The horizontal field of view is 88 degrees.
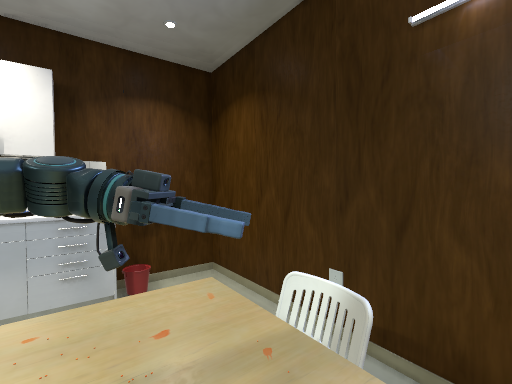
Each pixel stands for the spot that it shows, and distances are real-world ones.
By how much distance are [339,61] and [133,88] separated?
231.2cm

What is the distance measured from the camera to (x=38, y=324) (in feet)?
2.51

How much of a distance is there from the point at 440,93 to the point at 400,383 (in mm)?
1649

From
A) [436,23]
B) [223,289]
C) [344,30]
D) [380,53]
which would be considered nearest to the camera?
[223,289]

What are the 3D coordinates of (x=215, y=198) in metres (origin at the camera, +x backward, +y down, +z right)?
(-3.566, 0.088, -0.549)

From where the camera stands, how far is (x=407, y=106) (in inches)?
61.18

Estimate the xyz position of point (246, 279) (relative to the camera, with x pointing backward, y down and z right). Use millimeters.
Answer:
(-2968, 987, -107)

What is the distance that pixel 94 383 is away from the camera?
0.53m

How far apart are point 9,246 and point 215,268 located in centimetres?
215.6

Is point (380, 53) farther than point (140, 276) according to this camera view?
No

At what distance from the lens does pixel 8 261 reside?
2.00 m

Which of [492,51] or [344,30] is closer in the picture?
[492,51]

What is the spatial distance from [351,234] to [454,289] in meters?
0.65

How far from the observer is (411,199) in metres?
1.55

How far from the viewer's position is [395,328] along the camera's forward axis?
64.43 inches

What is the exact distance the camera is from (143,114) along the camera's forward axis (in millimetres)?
3093

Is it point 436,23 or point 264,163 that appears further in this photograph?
point 264,163

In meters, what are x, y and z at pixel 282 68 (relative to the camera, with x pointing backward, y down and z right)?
(-2.430, -1.141, 0.245)

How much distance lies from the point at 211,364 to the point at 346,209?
1540 millimetres

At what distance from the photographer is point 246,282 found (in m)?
2.97

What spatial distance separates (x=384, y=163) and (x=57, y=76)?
10.177ft

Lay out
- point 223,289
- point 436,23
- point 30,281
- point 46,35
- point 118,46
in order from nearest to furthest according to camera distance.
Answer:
point 223,289 → point 436,23 → point 30,281 → point 46,35 → point 118,46

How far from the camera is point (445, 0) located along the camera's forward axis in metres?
1.39
